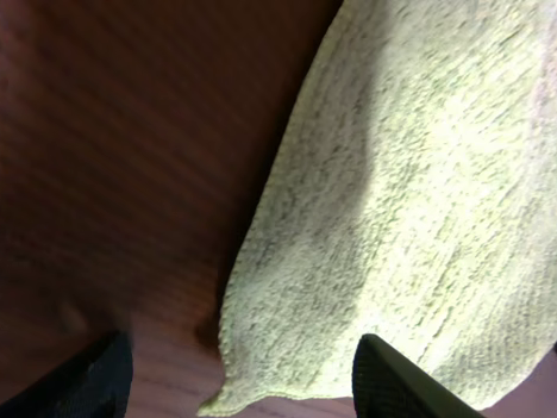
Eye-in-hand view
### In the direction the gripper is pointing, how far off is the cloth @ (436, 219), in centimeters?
7.0 cm forward.

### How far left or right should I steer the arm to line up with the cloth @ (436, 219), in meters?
About 0.081 m to the right.

